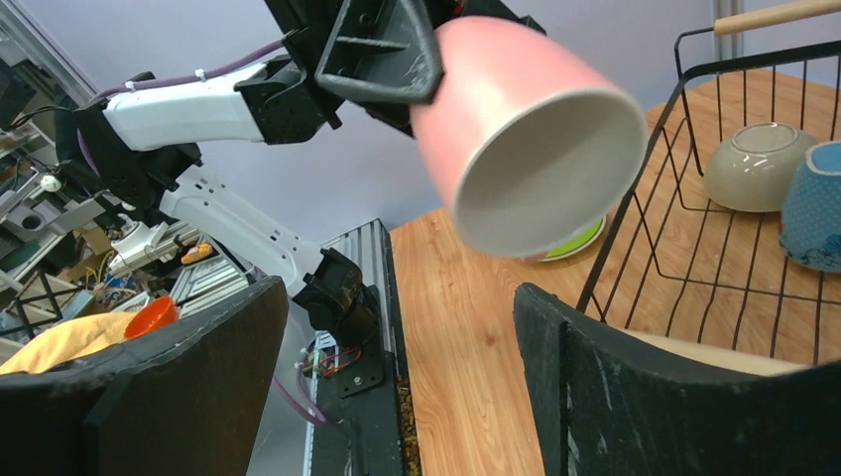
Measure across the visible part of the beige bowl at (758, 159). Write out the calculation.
Physical size ≈ 10.5 cm
Edge pixels: (732, 209), (778, 123)
Apparent size = √((778 - 732)² + (209 - 123)²) = 98 px
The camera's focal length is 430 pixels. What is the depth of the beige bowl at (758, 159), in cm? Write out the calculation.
Depth = focal length × physical size / apparent size = 430 × 10.5 / 98 = 46.1 cm
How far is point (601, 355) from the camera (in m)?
0.080
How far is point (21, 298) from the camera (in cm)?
267.7
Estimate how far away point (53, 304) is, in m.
2.667
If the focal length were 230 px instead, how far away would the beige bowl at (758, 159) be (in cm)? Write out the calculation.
Depth = focal length × physical size / apparent size = 230 × 10.5 / 98 = 24.6 cm
